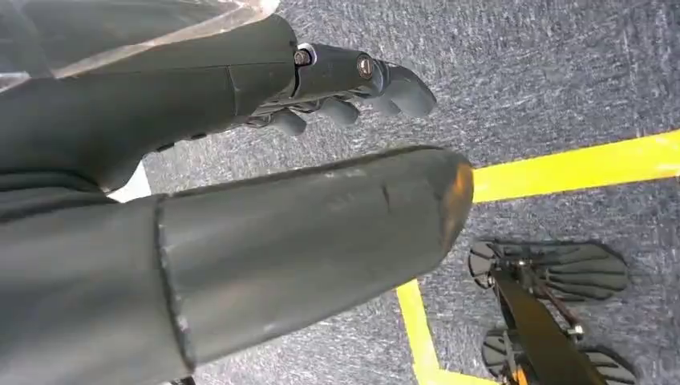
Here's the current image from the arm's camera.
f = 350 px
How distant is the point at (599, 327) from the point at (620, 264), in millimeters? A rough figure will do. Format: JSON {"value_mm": 120}
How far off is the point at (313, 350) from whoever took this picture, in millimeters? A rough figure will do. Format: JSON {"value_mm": 1010}
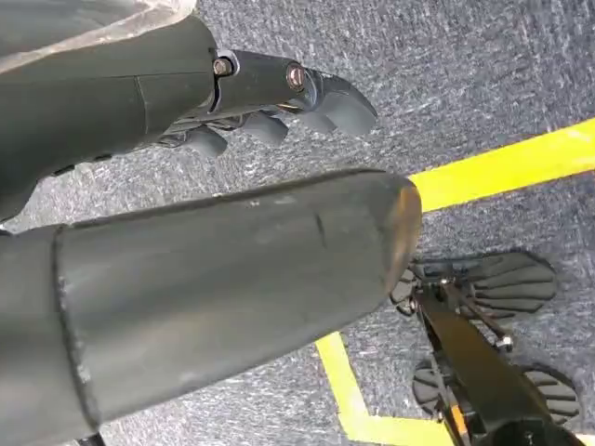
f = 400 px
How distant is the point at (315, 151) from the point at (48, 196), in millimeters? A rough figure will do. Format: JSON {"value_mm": 845}
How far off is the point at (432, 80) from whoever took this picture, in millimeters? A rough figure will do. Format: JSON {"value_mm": 568}
